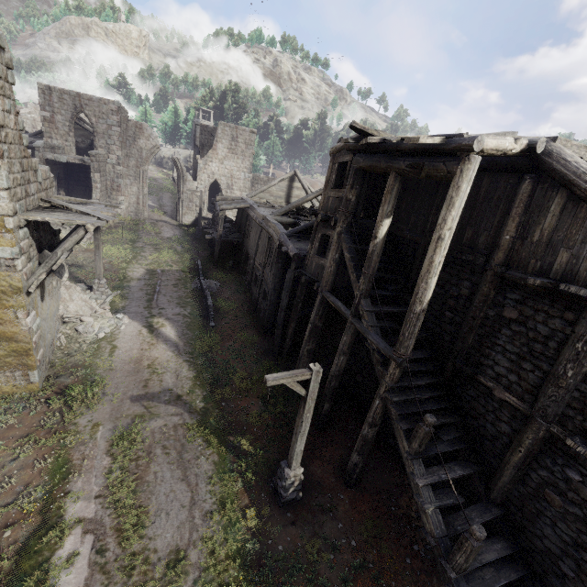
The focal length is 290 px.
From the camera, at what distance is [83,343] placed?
1380 cm

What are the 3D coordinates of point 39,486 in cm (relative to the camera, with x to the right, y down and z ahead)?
(-702, 534, 812)

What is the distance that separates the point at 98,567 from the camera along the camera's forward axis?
270 inches

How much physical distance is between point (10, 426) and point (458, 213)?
14.8m

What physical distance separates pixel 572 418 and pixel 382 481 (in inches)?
240

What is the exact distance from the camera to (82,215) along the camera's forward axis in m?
10.9

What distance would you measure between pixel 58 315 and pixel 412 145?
16.1 metres

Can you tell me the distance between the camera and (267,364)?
1490 centimetres

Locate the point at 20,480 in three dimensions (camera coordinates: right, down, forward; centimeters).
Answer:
(-776, 531, 835)

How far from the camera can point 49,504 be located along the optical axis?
7.86m

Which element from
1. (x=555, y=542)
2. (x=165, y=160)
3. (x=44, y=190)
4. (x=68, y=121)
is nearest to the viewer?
(x=555, y=542)

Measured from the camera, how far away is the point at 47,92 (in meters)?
25.0

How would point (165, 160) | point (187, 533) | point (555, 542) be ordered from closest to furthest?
point (555, 542)
point (187, 533)
point (165, 160)

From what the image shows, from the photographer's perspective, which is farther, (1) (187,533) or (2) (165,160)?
(2) (165,160)

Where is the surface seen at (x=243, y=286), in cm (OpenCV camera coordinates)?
(-385, -53, 2259)

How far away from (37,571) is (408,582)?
8971 millimetres

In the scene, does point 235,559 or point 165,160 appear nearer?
point 235,559

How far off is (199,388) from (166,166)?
65.9 meters

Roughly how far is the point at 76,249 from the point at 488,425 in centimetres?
2708

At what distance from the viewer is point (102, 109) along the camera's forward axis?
87.7ft

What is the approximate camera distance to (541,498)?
6.75 metres

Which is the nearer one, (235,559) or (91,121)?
(235,559)

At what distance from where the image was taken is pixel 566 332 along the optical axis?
6500mm
